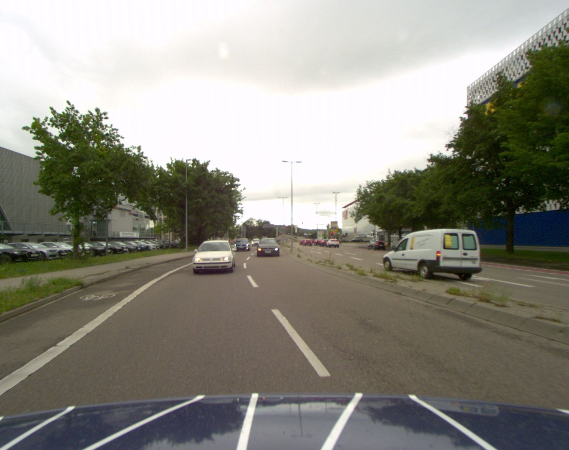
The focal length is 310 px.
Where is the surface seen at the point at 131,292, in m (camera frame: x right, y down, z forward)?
(-4.95, 2.15, 9.27)

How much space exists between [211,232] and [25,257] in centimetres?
4159

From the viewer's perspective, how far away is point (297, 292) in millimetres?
8871

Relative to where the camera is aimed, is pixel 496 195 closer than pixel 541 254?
Yes

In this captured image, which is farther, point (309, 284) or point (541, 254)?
point (541, 254)

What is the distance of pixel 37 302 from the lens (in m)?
7.18

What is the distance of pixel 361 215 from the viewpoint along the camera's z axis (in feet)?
211

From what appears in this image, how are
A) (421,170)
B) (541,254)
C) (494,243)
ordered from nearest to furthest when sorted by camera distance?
(494,243) < (541,254) < (421,170)

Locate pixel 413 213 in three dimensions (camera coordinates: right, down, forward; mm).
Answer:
(17349, -1430, 44285)

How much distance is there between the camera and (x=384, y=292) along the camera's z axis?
28.2 feet

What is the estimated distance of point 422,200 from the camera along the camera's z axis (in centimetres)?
4100

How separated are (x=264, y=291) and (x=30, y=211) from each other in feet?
129

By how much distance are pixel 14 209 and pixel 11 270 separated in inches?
1091

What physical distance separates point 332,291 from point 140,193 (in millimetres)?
13177

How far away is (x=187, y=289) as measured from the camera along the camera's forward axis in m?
9.57

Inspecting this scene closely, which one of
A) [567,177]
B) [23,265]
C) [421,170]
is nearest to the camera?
[23,265]

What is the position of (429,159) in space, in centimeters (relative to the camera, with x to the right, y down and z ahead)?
(1467, -669, 3373)

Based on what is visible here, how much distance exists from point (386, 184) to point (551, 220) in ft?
70.2

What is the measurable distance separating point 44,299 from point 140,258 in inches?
580

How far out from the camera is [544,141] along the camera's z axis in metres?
22.7

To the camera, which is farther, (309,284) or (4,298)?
(309,284)

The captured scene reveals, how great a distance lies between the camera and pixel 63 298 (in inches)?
318

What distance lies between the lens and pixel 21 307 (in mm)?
6554
